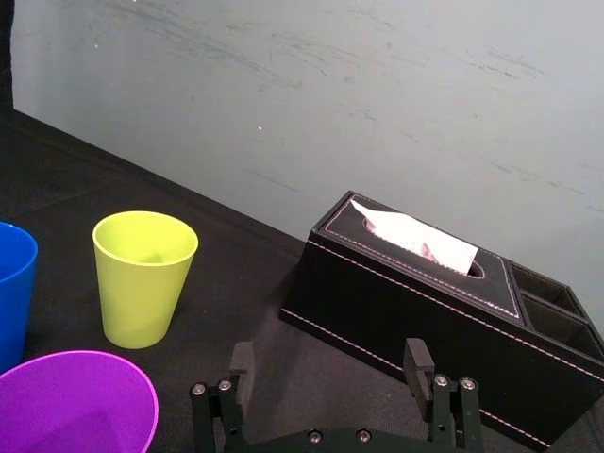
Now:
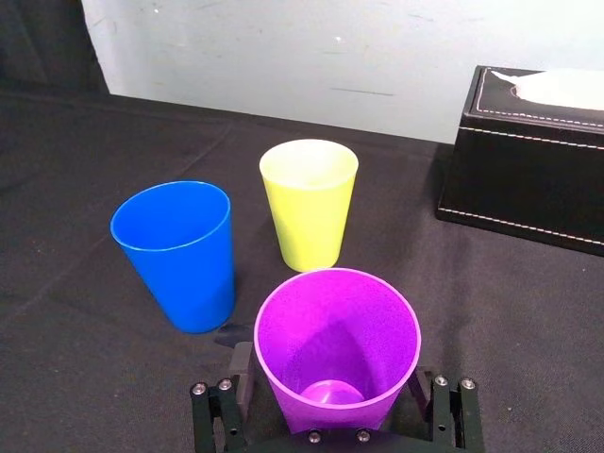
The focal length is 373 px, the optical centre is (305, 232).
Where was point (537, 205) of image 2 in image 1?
[362, 326]
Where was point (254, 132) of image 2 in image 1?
[140, 189]
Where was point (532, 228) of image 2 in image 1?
[356, 347]
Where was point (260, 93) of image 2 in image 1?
[176, 152]
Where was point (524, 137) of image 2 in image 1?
[356, 263]
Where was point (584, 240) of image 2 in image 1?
[396, 367]
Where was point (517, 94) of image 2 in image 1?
[366, 225]
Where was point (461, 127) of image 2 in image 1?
[308, 241]
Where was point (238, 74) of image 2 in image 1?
[160, 128]
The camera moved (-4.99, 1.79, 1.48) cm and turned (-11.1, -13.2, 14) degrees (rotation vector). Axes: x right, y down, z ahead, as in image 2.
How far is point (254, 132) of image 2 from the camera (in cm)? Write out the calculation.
Match in image 1: (140, 189)
Lens distortion: small
Without the rotation = (140, 189) rotated by (11.1, 13.2, -14) degrees = (217, 150)
Shift in x = 217 − 254 = -37 px
Pixels from centre = 217 − 305 = -88 px
Depth = (focal length × move right − pixels from centre × move ahead) / shift = (373 × (-4.99) − (-88) × 1.48) / (-37) = (-1861.27 − (-130.24)) / (-37) = -1731.03 / (-37) = 46.8 cm
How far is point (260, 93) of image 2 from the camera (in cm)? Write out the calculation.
Match in image 1: (176, 152)
Lens distortion: small
Without the rotation = (176, 152) rotated by (11.1, 13.2, -14) degrees = (238, 104)
Shift in x = 238 − 260 = -22 px
Pixels from centre = 238 − 305 = -67 px
Depth = (focal length × move right − pixels from centre × move ahead) / shift = (373 × (-4.99) − (-67) × 1.48) / (-22) = (-1861.27 − (-99.16)) / (-22) = -1762.11 / (-22) = 80.1 cm
